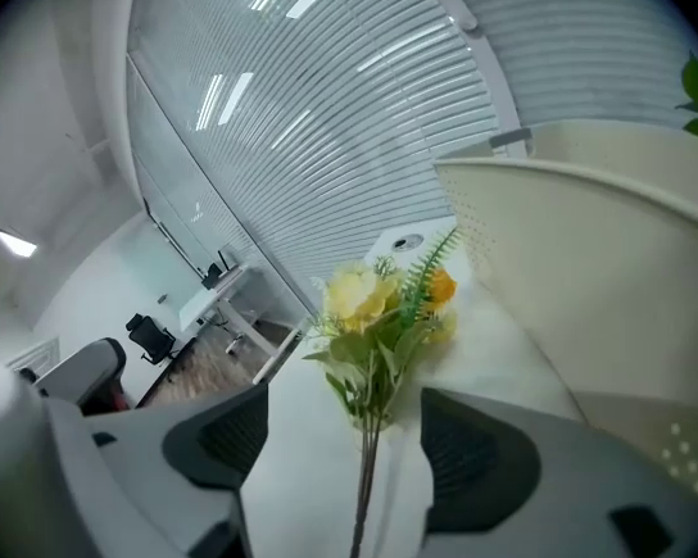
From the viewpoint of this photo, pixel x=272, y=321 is 2020 mm away.
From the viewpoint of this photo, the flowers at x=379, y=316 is 137 mm away.
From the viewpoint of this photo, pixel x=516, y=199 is 88 mm away.
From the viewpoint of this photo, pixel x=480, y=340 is 156 mm away.
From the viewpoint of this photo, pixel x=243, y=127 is 525 mm away.
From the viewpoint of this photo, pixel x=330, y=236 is 700 mm away.
